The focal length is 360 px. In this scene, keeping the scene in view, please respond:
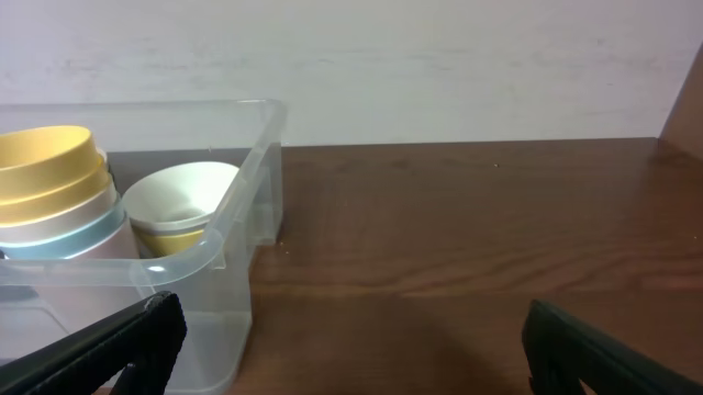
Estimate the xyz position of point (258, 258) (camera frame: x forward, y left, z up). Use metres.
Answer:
(0.372, 0.093, -0.065)

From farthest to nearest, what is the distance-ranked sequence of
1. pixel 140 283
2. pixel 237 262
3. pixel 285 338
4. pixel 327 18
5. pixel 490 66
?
pixel 490 66, pixel 327 18, pixel 285 338, pixel 237 262, pixel 140 283

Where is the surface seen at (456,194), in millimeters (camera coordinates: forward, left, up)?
(472, -143, 2)

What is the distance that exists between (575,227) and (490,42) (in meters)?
0.306

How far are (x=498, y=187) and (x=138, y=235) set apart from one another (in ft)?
1.410

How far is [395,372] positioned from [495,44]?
0.496 meters

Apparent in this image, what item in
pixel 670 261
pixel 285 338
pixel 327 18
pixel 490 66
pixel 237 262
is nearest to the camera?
pixel 237 262

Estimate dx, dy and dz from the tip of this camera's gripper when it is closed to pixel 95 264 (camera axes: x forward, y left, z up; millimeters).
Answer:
(70, 118, 3)

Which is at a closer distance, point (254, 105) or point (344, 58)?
point (254, 105)

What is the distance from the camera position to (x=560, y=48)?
54.8 cm

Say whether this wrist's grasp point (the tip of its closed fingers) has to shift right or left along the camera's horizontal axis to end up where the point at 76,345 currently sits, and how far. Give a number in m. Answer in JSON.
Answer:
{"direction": "left", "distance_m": 0.049}

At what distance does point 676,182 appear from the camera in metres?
0.485

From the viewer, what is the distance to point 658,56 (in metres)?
0.558

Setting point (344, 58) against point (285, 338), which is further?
point (344, 58)

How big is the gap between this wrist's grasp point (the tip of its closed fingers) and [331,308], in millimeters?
227

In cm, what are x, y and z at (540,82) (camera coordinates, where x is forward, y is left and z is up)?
(57.3, -31.2, 18.4)

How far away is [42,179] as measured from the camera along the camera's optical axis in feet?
0.677

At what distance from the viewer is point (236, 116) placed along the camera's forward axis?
15.37 inches

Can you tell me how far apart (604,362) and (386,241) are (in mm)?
325

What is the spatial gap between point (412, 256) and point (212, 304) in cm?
21.6

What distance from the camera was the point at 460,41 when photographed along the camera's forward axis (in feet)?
1.755

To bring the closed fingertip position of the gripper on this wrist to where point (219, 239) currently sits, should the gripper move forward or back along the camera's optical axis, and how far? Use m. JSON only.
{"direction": "forward", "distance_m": 0.090}

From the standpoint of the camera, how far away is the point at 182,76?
21.87 inches

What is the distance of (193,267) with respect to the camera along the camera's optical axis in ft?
0.557

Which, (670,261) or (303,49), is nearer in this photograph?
(670,261)

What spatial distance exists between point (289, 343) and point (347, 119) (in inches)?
15.81

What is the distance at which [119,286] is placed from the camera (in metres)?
0.167
